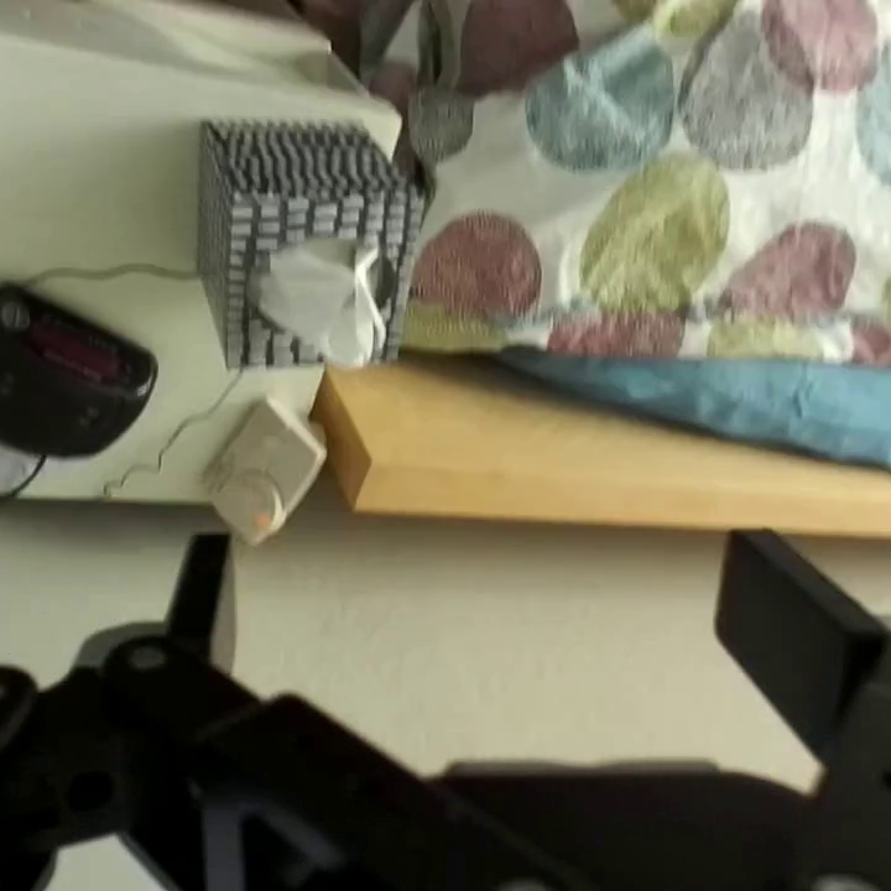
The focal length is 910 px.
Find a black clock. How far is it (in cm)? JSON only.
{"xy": [47, 373], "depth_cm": 63.1}
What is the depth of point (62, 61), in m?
0.56
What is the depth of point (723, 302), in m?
0.78
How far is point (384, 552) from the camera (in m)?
0.76
